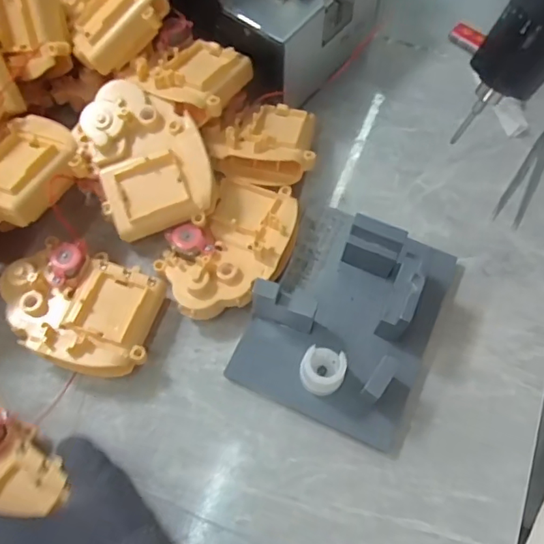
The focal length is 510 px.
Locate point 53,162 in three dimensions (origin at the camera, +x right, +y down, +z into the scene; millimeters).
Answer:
(-132, -66, 308)

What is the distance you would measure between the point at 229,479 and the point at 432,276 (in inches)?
7.11

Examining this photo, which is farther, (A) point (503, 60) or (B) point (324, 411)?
(B) point (324, 411)

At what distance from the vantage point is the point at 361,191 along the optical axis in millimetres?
380

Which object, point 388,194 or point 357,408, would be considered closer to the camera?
point 357,408

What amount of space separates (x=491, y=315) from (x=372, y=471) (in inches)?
5.09

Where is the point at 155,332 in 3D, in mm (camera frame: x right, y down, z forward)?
(-77, 40, 337)

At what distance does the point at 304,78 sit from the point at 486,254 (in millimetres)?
196

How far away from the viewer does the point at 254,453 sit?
30.5 centimetres

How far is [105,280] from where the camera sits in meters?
0.322

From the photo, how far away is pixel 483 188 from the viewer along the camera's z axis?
37.9 centimetres

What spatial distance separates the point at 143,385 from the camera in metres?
0.324

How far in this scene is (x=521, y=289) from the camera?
34.7 cm

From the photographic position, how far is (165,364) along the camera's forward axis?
1.082 feet

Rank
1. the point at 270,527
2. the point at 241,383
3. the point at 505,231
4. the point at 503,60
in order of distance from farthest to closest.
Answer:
the point at 505,231
the point at 241,383
the point at 270,527
the point at 503,60

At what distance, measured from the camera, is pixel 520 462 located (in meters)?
0.300

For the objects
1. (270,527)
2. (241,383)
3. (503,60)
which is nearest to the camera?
(503,60)

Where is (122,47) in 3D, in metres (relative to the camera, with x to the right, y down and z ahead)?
(-0.099, -0.148, 0.338)

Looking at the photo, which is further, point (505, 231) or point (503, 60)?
point (505, 231)

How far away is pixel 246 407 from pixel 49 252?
16.0 centimetres

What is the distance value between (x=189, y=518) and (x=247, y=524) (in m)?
0.033

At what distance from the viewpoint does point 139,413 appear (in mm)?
316

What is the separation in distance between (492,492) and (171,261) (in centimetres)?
23.6
